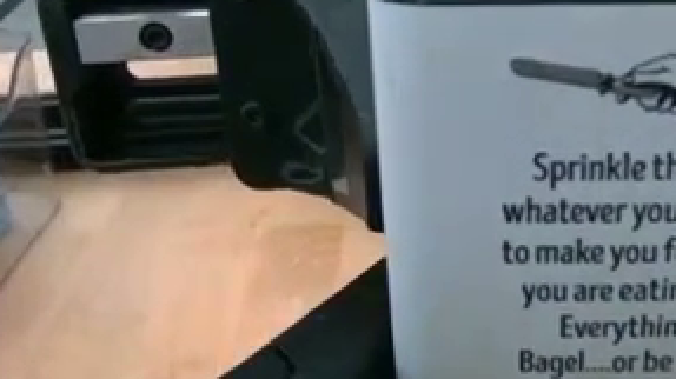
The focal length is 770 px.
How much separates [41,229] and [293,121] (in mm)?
381

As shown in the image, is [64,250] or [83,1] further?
[64,250]

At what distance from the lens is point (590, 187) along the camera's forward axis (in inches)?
2.37

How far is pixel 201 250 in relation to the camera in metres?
0.46

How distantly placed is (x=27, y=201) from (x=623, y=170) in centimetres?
46.7

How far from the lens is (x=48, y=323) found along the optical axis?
42.7 centimetres

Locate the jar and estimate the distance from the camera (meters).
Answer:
(639, 180), 0.059 meters

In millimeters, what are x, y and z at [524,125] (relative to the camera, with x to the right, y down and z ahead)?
(15, -5, 59)

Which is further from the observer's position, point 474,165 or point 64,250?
point 64,250

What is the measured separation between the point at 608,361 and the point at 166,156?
1.582ft

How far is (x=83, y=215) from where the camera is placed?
500mm

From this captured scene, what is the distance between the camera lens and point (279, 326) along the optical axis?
15.93 inches

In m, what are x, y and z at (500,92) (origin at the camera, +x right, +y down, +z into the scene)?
(0.013, -0.008, 0.059)

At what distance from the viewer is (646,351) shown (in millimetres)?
65

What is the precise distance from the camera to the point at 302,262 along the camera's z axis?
1.447ft

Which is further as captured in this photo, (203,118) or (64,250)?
(203,118)

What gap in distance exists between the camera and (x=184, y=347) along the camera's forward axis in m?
0.40
